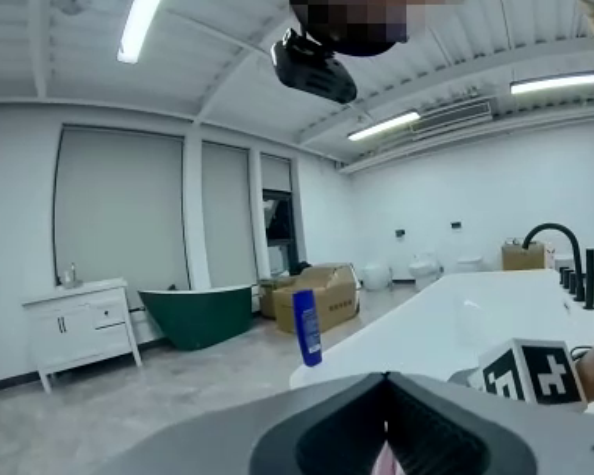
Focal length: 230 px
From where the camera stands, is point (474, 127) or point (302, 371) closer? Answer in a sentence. When point (474, 127) and point (302, 371) are compared by distance to the camera, the closer is point (302, 371).
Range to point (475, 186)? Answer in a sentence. The distance between the lens and point (475, 186) is 3.10 m.
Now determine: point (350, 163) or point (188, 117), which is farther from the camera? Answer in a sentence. Between point (188, 117) and point (350, 163), the one that lies farther from the camera is point (350, 163).
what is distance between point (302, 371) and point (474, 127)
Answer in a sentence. From point (302, 371) to point (474, 127) it is 4.02 m.
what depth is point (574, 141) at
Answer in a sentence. Point (574, 141) is at a depth of 1.82 m.
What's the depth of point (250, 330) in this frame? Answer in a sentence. As far as I can tell, point (250, 330) is 2.78 m from the camera.
